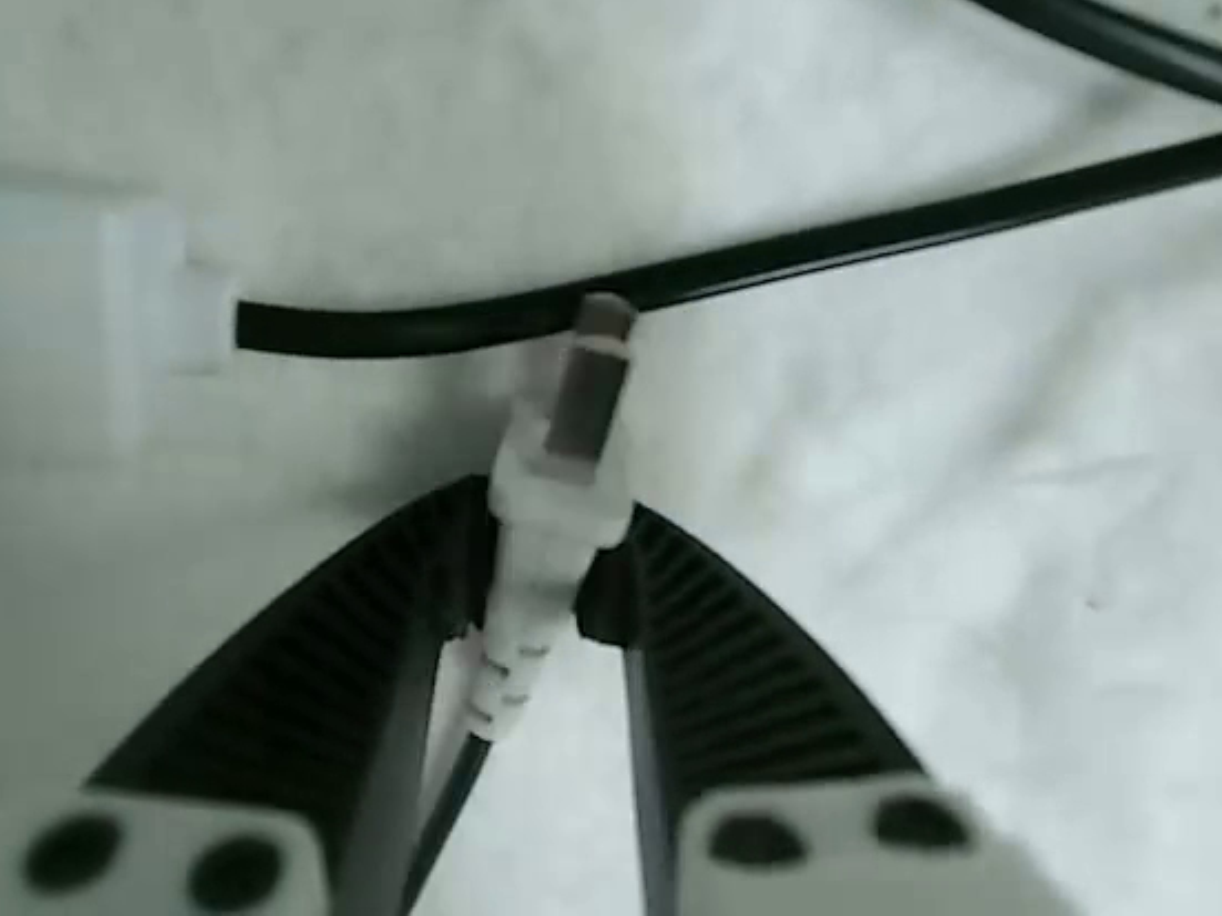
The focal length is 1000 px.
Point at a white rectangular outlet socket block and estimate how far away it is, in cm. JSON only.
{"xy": [5, 320], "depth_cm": 11.7}
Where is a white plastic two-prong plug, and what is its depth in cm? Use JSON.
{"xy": [559, 451], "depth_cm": 11.2}
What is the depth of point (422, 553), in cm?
11.3
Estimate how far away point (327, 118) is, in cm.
11.4
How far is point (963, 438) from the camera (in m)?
0.122
